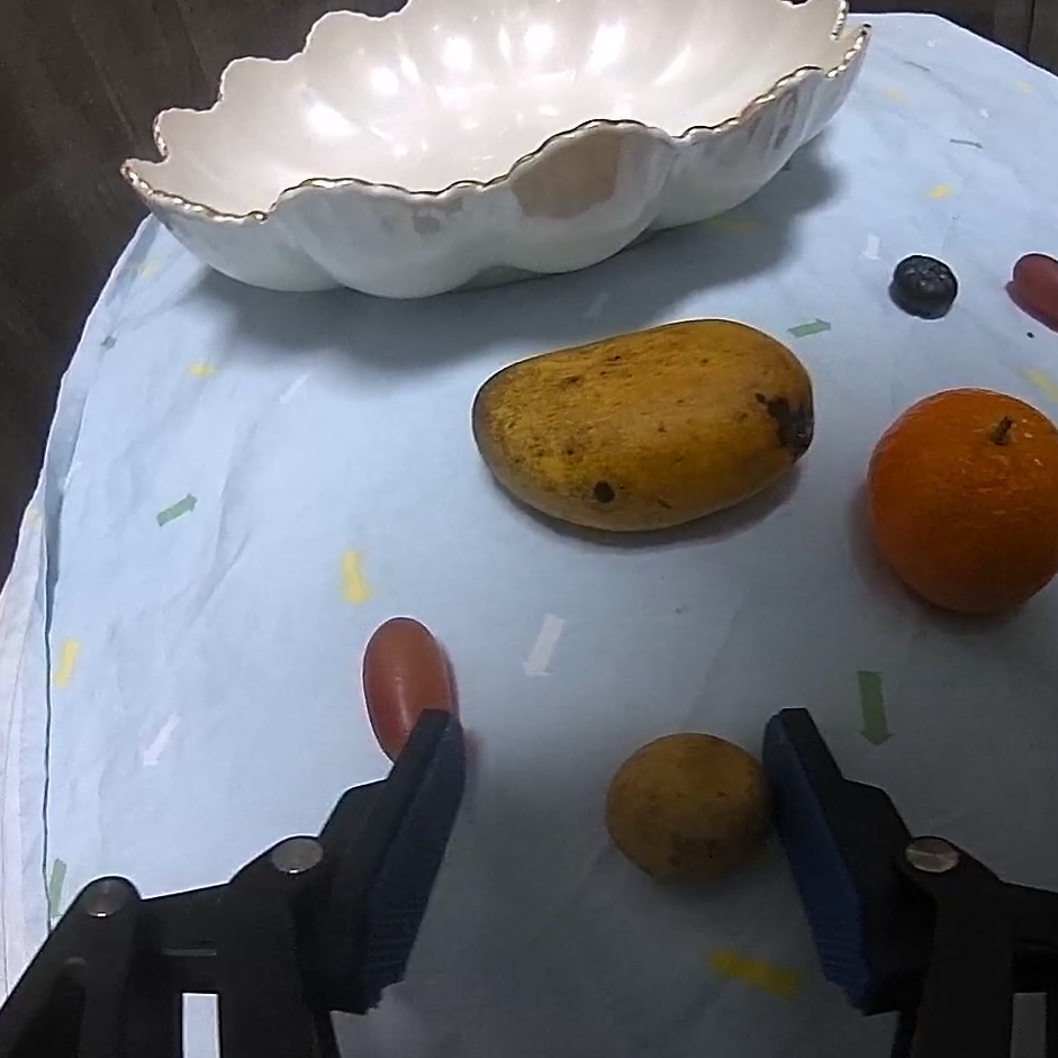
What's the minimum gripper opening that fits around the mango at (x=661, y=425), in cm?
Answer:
Maybe 4.2cm.
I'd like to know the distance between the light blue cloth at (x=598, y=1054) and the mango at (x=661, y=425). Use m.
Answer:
Around 0.117m.
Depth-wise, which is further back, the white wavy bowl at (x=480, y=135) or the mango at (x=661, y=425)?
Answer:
That would be the white wavy bowl.
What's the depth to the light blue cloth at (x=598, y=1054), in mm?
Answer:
It's 96mm away.
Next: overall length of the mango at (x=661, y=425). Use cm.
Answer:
Estimated 7.0cm.
